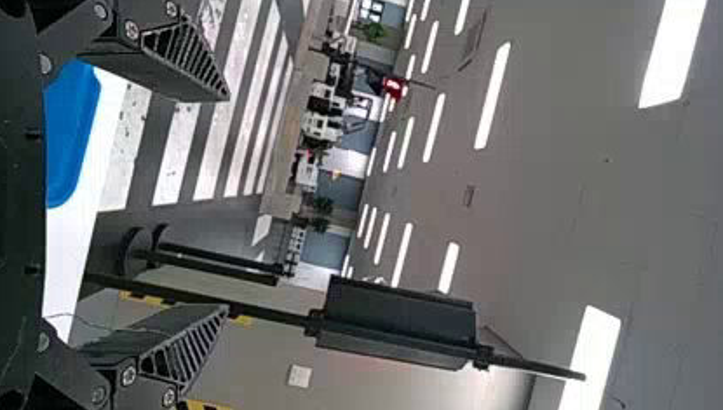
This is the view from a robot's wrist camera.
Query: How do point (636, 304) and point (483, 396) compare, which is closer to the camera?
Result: point (636, 304)
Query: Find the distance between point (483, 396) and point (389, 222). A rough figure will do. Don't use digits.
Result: eighteen feet
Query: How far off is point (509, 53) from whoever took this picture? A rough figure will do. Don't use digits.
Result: fourteen feet
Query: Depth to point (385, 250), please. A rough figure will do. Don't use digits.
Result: twenty-five feet
